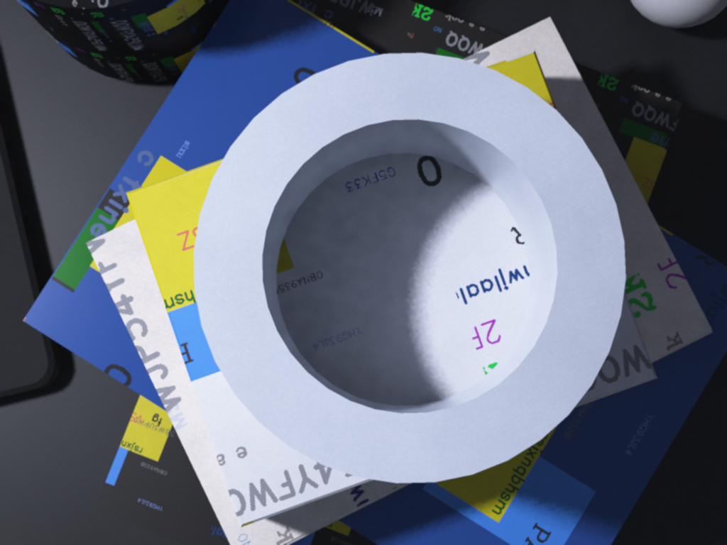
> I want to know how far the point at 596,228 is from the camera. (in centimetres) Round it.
29
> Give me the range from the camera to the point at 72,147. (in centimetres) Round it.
44
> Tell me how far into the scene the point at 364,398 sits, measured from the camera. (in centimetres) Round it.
34
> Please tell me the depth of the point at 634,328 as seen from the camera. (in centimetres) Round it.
34
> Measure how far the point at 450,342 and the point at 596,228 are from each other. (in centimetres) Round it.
7
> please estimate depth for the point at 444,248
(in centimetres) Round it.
34
